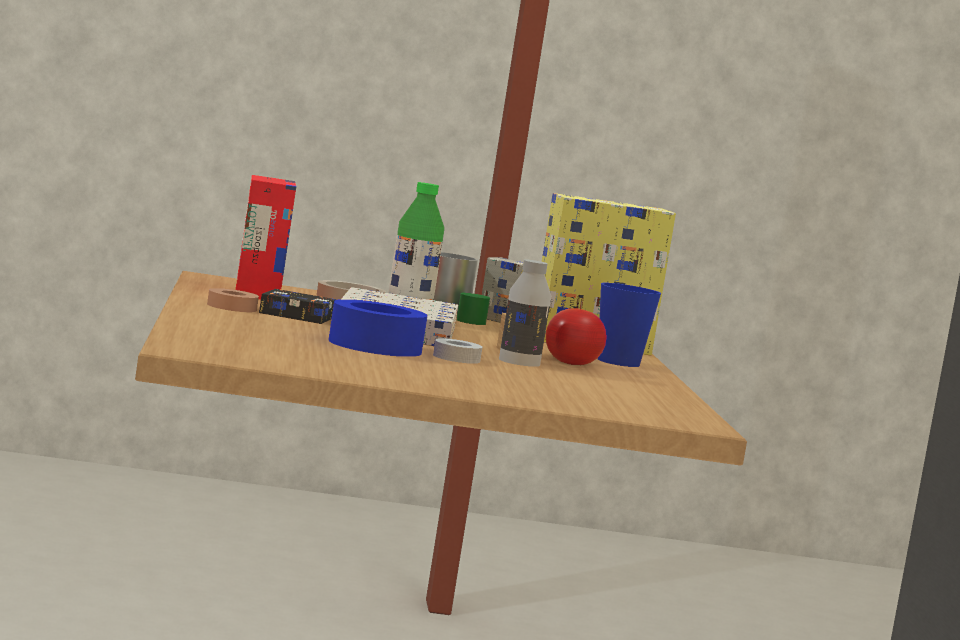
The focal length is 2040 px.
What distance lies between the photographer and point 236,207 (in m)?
5.26

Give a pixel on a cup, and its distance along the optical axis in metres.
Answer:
(626,322), 2.655 metres

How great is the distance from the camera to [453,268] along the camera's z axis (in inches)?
113.38

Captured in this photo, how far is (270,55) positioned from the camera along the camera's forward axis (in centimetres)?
521.4

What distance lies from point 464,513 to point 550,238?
1667 mm

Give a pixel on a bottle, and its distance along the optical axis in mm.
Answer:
[526, 316], 2522 mm

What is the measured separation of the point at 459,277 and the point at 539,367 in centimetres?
38.1

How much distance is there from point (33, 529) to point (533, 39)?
156.6cm

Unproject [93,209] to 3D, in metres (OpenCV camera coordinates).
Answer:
(-0.992, -0.284, 5.223)

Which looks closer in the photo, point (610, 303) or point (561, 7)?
point (610, 303)

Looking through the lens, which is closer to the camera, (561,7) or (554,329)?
(554,329)

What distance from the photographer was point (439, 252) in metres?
2.79

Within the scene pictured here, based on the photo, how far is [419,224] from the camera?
2.77 m

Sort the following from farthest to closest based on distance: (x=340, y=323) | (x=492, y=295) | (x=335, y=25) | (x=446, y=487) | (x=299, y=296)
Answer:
1. (x=335, y=25)
2. (x=446, y=487)
3. (x=492, y=295)
4. (x=299, y=296)
5. (x=340, y=323)

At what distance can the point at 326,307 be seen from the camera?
262.4cm

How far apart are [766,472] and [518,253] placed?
2.974 ft

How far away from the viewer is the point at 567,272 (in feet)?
9.09

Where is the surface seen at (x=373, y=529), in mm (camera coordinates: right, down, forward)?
(-265, 522, 5073)

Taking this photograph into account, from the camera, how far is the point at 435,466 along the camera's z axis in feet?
17.75
